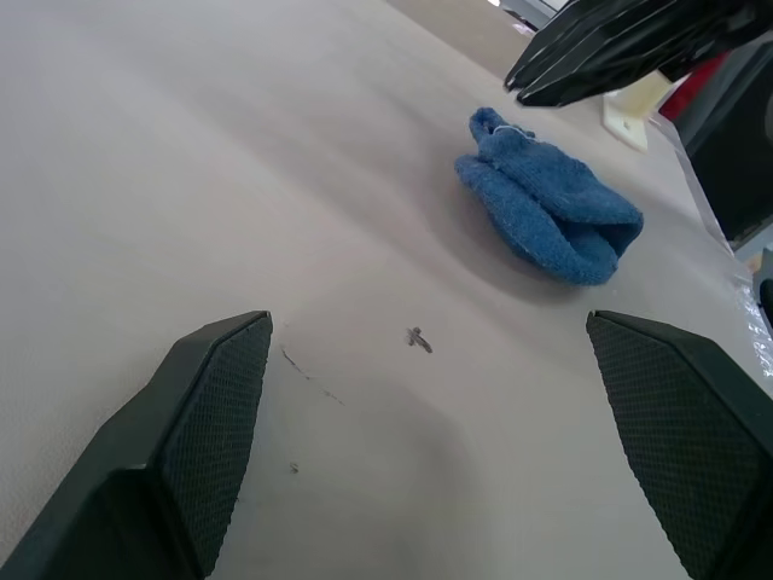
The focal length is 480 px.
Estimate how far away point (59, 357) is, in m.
0.091
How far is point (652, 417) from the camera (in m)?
0.078
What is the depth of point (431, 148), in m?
0.218
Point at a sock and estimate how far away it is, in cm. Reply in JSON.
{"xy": [548, 210], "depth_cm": 17.9}
